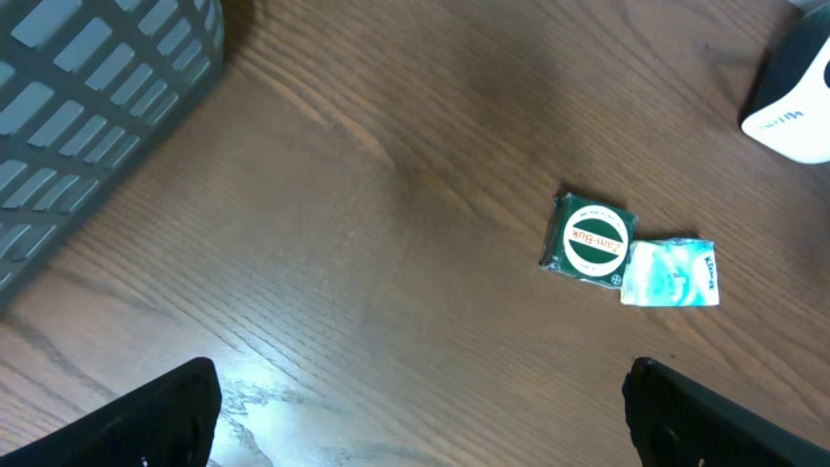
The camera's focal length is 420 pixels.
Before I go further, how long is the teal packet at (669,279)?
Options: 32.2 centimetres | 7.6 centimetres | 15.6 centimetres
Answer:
7.6 centimetres
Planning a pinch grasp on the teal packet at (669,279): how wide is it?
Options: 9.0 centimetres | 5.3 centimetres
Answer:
5.3 centimetres
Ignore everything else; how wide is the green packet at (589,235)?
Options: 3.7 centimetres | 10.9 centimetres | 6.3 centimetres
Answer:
6.3 centimetres
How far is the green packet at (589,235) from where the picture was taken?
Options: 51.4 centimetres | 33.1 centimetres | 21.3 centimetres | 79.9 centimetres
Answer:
33.1 centimetres
